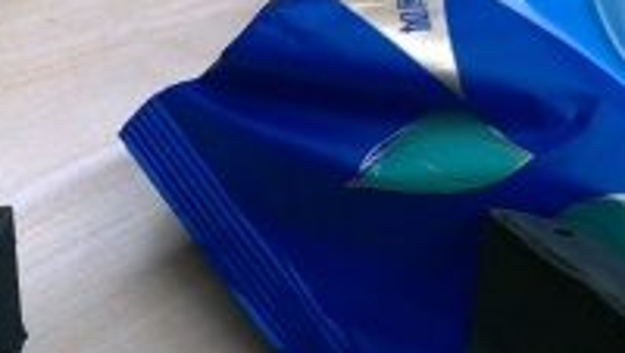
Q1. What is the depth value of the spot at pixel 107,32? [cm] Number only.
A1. 18.7

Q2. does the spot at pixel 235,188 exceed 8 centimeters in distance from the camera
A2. Yes.

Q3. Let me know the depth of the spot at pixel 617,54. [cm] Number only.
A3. 11.1

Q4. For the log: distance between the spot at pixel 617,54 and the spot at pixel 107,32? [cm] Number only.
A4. 12.9

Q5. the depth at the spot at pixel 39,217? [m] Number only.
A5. 0.153

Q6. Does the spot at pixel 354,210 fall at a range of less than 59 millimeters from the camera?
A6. No.

